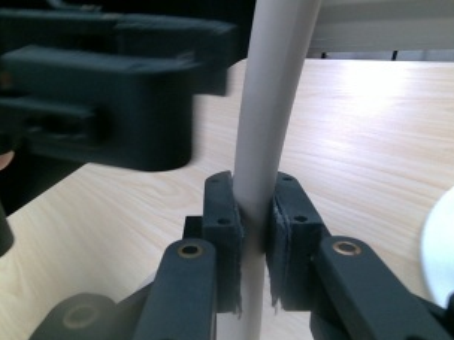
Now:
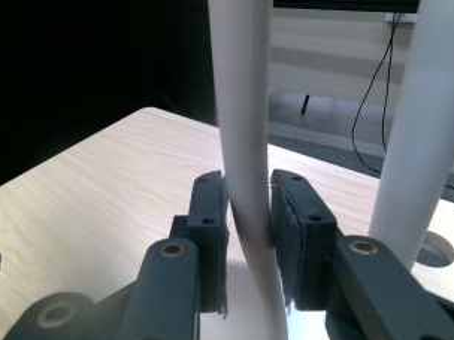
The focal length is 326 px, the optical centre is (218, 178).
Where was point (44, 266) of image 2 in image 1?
[184, 194]
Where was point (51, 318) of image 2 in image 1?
on the gripper
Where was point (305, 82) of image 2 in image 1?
[395, 37]
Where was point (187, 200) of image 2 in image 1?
[323, 122]
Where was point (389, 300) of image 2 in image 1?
on the gripper
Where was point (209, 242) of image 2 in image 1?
on the gripper
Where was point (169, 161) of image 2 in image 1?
hidden
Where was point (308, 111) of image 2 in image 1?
hidden
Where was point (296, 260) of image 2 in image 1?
on the gripper
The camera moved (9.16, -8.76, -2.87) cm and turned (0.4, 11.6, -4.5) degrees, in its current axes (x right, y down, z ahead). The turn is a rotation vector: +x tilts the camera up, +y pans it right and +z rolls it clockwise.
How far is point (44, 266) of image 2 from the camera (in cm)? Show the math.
Match in image 1: (184, 194)
Lens distortion: small
With the camera's turn undone = (184, 194) rotated by (-0.4, -11.6, 4.5) degrees = (114, 192)
Parallax in y = 192 - 266 = -74 px
Pixels from centre = 192 - 178 = 14 px
Depth = (focal length * move down - pixels from centre * move ahead) / parallax = (326 * (-8.76) - 14 * (-2.87)) / (-74) = (-2855.76 - (-40.18)) / (-74) = -2815.58 / (-74) = 38.0 cm
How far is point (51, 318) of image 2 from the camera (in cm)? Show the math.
Match in image 1: it moves with the camera, so can't triangulate
Depth ≈ 5.4 cm
